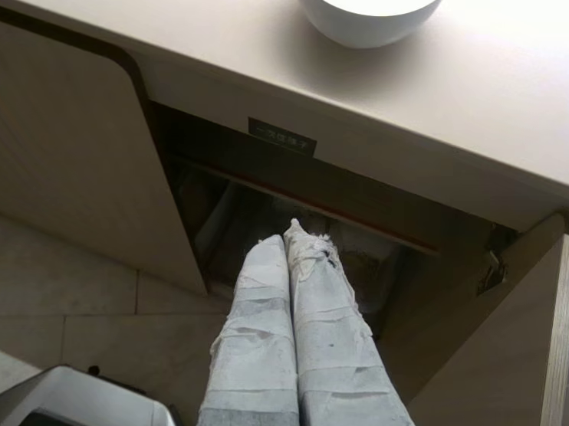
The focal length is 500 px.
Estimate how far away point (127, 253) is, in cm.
115.4
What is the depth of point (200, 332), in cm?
128.5
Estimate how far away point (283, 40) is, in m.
0.395
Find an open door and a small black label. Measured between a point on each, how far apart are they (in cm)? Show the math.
Open door: pixel (490, 396), depth ≈ 43.6 cm
Small black label: pixel (282, 136), depth ≈ 47.1 cm
Difference across the image ≈ 30.1 cm
Depth difference = 47.1 - 43.6 = 3.5 cm
Distance = sqrt(difference across the image^2 + depth difference^2) = sqrt(30.1^2 + 3.5^2) = 30.3 cm
